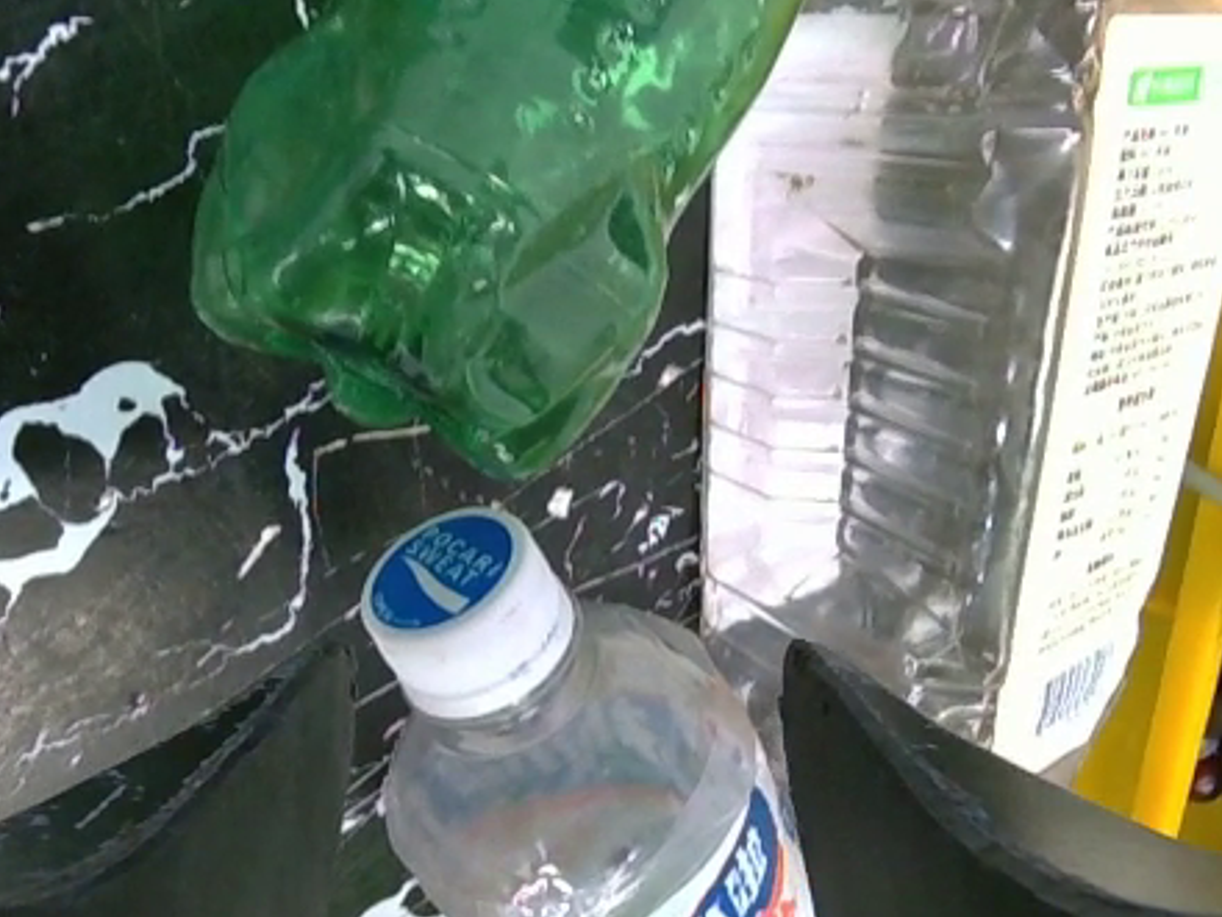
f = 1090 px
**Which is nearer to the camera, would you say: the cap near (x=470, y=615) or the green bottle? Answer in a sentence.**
Weighing the cap near (x=470, y=615) against the green bottle for camera distance, the nearer is the green bottle.

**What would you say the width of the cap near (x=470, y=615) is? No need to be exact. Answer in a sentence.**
Width-wise, the cap near (x=470, y=615) comes in at 3 centimetres.

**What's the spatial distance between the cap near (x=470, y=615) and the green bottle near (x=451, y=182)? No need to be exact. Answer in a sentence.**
The cap near (x=470, y=615) and the green bottle near (x=451, y=182) are 6 centimetres apart.

